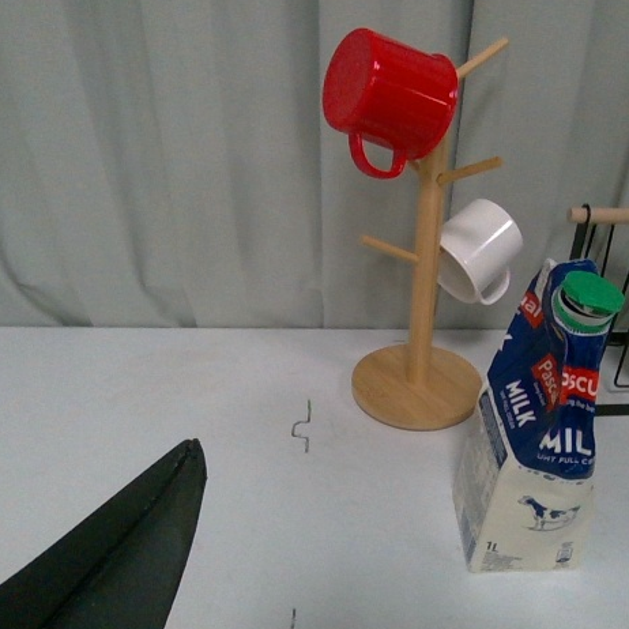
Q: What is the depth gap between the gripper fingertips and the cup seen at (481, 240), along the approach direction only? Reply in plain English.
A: Something like 14.2 in.
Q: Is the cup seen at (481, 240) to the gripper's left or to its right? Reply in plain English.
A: I'd say right.
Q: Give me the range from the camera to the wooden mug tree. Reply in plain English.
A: Somewhere near 20.6 in.
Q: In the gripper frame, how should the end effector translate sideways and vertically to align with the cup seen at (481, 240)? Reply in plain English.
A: Go 3.5 in right and 3.7 in down.
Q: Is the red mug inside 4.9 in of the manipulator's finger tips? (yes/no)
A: No
